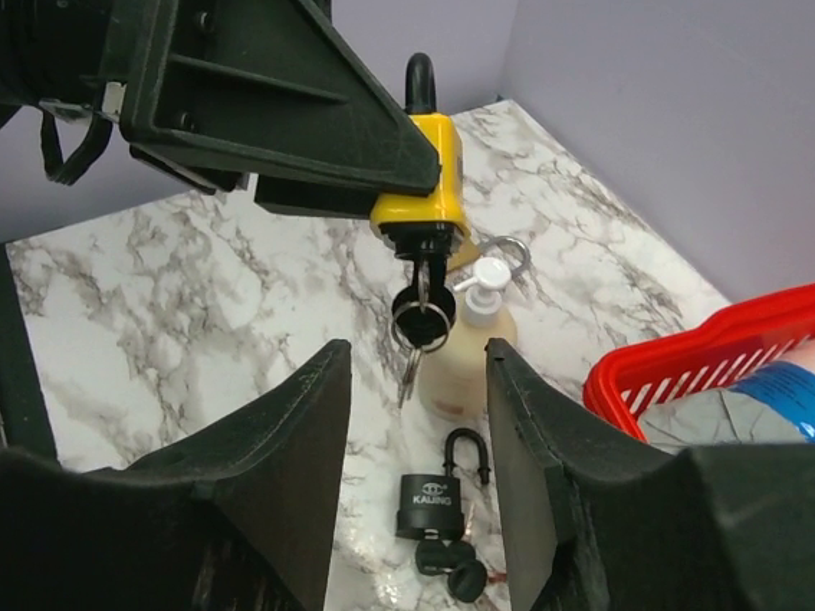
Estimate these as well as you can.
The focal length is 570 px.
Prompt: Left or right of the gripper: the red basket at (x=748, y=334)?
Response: right

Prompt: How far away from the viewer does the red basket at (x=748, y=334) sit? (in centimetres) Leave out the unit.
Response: 36

